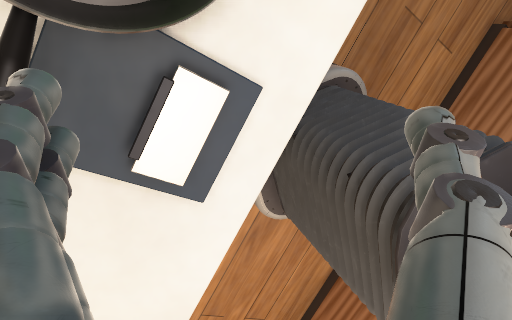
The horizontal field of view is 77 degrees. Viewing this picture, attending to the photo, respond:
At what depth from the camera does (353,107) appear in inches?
32.44

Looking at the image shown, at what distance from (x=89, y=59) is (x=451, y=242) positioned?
1.027 feet

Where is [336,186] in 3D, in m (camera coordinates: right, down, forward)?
(0.164, 0.054, 0.652)

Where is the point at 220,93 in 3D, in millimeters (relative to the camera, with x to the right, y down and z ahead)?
(-37, -70, 334)

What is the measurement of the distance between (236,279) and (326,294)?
22.51 inches

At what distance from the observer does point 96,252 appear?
0.376 metres

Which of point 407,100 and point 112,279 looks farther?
point 407,100

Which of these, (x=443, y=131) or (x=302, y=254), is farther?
(x=302, y=254)

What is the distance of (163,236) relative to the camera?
40.2cm

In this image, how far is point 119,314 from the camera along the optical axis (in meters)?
0.425

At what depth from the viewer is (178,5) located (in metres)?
0.275

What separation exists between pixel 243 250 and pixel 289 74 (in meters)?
1.219

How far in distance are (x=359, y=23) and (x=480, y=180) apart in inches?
51.57

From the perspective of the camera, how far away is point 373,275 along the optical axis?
64.7 cm

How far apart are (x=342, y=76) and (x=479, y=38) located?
0.992 m

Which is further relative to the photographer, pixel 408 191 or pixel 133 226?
pixel 408 191

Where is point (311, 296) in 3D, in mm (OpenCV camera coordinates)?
(316, 778, 1822)

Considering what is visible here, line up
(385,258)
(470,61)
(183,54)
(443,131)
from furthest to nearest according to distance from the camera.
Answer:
(470,61)
(385,258)
(183,54)
(443,131)

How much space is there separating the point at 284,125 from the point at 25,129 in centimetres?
33.7

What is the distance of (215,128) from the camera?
364mm

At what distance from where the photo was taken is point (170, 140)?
0.334m

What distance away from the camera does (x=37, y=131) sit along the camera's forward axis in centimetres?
8.8

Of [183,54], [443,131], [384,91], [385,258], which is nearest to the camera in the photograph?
[443,131]
